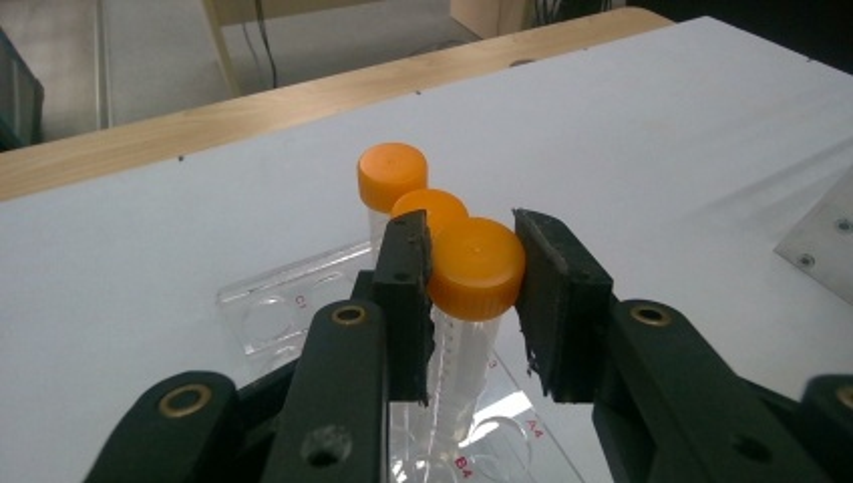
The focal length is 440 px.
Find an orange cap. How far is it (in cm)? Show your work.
Position in the image: (477, 252)
Edge pixels: (471, 321), (483, 221)
Apparent size = √((483 - 471)² + (321 - 221)²) = 101 px
Real size ≈ 2.3 cm
Depth = focal length · real size / apparent size = 440 · 2.3 / 101 = 10.0 cm
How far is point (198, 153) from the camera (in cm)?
32.3
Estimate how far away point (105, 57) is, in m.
1.905
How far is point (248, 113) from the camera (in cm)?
39.6
